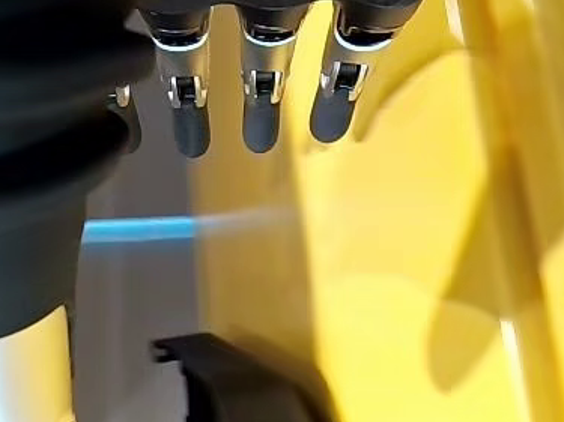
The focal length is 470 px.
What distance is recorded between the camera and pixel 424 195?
0.147 metres

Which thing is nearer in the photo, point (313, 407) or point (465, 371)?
point (465, 371)

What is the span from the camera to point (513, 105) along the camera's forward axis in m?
0.126

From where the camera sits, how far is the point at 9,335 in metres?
0.067

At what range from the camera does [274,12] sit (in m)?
0.115

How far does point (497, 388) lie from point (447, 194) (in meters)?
0.052

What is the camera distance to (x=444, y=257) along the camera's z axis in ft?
0.460

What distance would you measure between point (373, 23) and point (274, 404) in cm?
16.2

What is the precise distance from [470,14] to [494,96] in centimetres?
2.3

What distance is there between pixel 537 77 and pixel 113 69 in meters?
0.104

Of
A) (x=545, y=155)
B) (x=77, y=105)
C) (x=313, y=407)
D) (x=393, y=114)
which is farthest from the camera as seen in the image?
(x=313, y=407)

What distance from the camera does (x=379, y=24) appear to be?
0.371 feet

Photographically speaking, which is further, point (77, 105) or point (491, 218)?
point (491, 218)

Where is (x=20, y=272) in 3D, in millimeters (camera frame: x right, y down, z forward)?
(-35, 8, 60)

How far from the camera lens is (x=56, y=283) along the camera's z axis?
0.067 meters

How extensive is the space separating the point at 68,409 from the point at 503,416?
104mm

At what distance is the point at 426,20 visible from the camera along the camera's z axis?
0.463 feet

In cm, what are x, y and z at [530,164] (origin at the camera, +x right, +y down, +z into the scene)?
(6.0, -1.1, 12.3)

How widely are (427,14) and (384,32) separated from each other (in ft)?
0.101

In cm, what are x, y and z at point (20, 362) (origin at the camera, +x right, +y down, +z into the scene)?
(-4.2, 2.4, 7.2)

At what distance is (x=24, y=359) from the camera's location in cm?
7.2

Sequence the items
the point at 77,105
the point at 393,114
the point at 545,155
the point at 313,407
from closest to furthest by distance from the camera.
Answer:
the point at 77,105, the point at 545,155, the point at 393,114, the point at 313,407

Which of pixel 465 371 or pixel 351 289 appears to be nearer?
pixel 465 371
